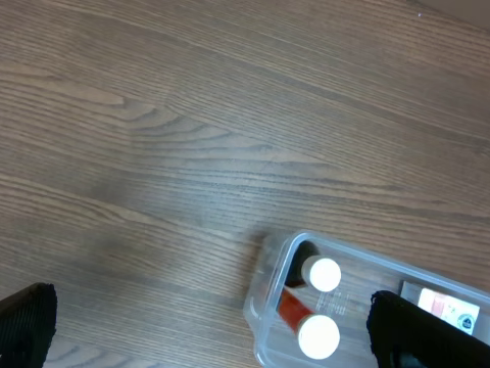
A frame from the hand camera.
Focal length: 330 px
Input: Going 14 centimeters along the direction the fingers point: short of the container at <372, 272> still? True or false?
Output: true
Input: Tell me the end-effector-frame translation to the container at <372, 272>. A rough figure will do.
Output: right by 21 centimeters, then down by 22 centimeters, then forward by 26 centimeters
